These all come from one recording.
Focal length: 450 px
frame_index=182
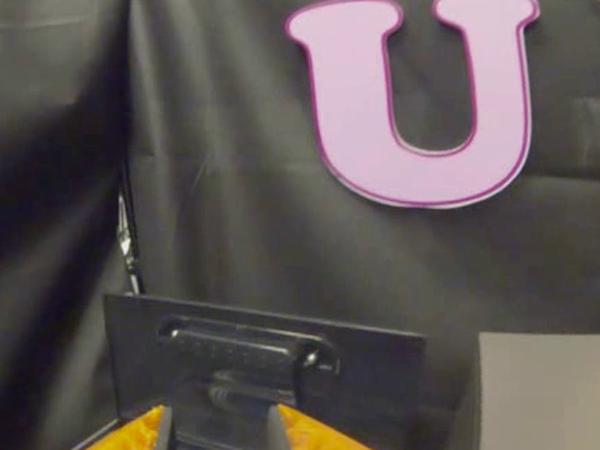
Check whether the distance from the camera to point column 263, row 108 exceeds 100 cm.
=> No.
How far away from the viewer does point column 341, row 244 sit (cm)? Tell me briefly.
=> Looks like 58 cm.
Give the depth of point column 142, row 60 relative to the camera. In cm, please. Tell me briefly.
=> 57 cm from the camera.
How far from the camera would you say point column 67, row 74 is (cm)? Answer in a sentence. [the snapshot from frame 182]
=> That's 50 cm.
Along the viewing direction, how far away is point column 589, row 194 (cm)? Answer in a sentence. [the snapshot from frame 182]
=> Point column 589, row 194 sits about 44 cm away.
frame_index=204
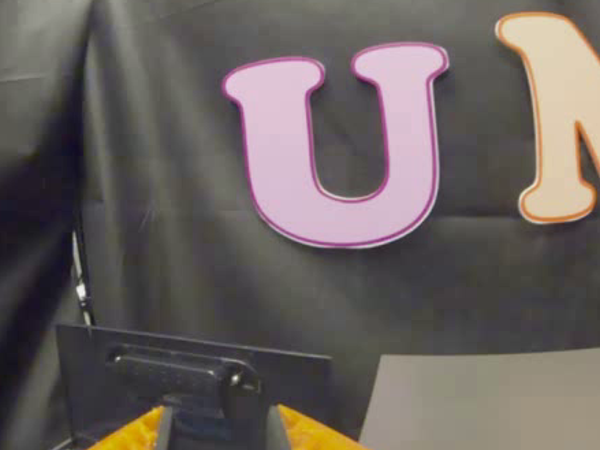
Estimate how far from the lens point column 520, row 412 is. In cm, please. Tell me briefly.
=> Roughly 32 cm.
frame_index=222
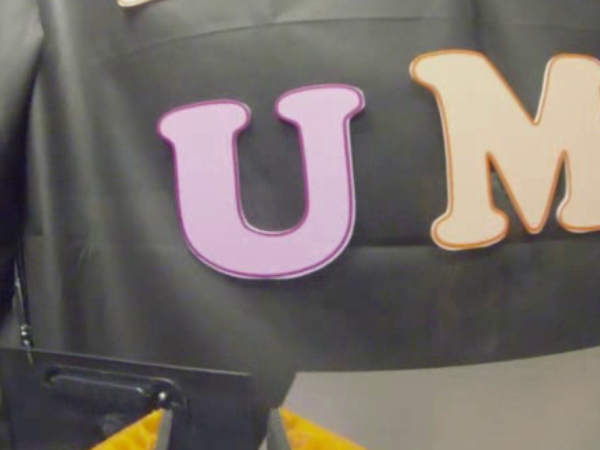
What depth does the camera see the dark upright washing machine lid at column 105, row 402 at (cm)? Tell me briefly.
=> Estimated at 41 cm.
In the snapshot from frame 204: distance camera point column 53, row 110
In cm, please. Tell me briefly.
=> Maybe 58 cm.
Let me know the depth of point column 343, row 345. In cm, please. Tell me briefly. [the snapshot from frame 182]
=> Estimated at 37 cm.
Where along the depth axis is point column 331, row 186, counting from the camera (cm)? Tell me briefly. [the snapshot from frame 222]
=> Roughly 60 cm from the viewpoint.
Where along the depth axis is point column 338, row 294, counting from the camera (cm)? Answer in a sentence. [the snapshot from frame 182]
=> The camera is 59 cm from point column 338, row 294.
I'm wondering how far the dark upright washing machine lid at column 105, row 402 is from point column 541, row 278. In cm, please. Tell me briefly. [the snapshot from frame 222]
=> Looks like 58 cm.
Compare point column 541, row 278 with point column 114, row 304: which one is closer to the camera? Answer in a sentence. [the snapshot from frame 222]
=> That's point column 541, row 278.
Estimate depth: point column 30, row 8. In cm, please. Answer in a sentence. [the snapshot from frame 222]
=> It's 66 cm away.
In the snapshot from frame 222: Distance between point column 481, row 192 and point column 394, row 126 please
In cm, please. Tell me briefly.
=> approx 15 cm
